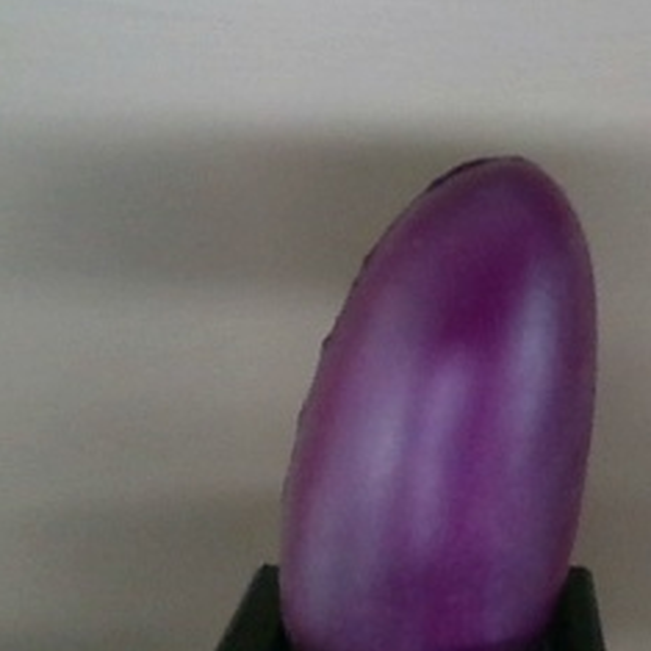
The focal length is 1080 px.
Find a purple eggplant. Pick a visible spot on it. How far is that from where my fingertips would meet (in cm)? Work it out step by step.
Where the fingertips would meet: at (420, 628), depth ≈ 16.4 cm
Purple eggplant: at (433, 494), depth ≈ 12.6 cm
Forward = object depth - fingertip depth = 12.6 - 16.4 = -3.8 cm
Right of the fingertips ≈ 0.4 cm
Down from the fingertips ≈ -3.0 cm
Straight-line distance = √(forward² + right² + down²) = √((-3.8)² + 0.4² + (-3.0)²) = 4.9 cm
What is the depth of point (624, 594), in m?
0.228
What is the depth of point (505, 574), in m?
0.130
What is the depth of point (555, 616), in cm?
14.3
